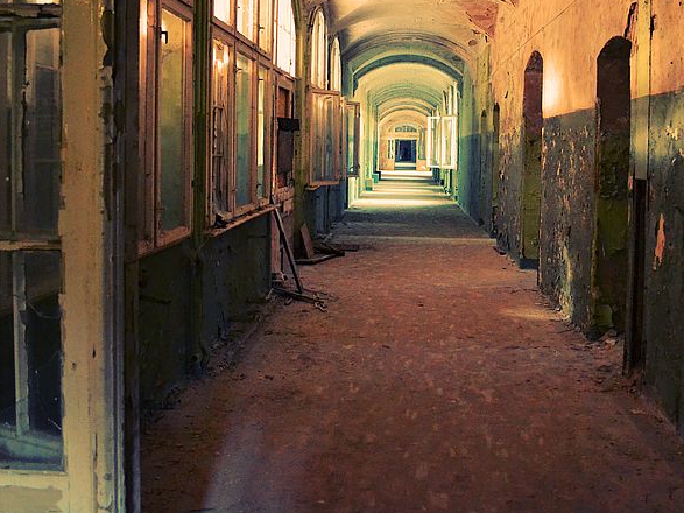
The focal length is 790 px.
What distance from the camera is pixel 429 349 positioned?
5951 mm

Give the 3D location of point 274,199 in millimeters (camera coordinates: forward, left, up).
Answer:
(8213, 693, 586)

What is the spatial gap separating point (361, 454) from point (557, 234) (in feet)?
14.1

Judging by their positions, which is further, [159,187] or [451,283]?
[451,283]

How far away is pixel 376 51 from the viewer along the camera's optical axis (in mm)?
17901

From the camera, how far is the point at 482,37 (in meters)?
13.7

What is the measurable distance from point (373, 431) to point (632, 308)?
2027 mm

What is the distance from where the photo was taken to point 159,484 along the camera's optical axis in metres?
3.53

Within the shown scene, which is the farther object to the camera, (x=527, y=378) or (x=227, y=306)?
(x=227, y=306)

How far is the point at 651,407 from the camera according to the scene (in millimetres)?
4549

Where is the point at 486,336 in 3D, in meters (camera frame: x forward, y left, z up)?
(6.37, -1.17, -0.64)

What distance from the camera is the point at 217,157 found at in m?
5.70

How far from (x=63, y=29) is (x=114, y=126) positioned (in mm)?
311

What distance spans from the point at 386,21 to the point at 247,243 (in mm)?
8477

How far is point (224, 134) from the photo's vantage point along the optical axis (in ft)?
19.4

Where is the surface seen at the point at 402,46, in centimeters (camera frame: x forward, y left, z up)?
(1762, -136, 474)

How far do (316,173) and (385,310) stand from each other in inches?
156

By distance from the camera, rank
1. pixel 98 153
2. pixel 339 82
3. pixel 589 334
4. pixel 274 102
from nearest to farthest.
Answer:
pixel 98 153, pixel 589 334, pixel 274 102, pixel 339 82

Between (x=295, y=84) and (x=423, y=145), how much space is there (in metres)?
36.9

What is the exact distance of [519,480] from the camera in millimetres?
3532

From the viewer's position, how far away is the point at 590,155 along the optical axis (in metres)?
6.24

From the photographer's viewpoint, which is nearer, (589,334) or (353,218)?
(589,334)

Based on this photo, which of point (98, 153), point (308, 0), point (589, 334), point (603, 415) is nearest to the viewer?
point (98, 153)
